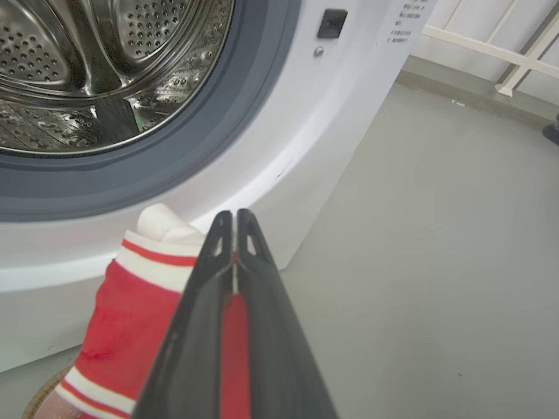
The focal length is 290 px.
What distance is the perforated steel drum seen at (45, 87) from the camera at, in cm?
It's roughly 46.6 cm from the lens.

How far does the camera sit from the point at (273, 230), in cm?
The depth is 43.3 cm.

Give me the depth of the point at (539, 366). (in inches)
The depth is 24.7 in.

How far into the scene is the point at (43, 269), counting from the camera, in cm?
I'd estimate 26.8 cm.

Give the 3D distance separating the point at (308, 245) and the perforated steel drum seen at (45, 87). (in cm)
I'd say 63.3 cm.

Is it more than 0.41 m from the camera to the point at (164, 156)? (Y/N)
N

